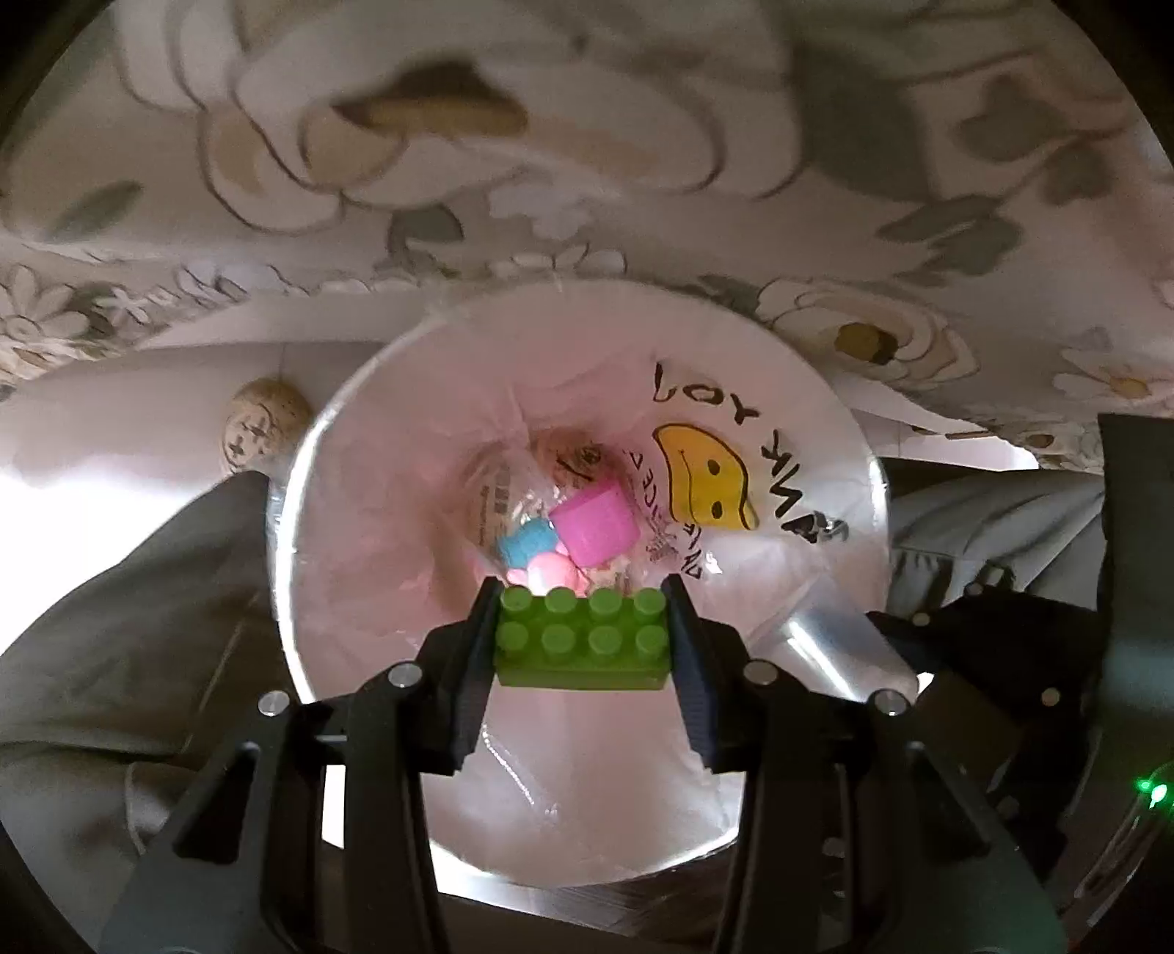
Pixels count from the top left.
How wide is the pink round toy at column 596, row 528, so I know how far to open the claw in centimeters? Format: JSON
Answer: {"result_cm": 6.5}
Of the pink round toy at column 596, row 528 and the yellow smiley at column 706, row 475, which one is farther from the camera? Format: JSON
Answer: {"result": "pink round toy"}
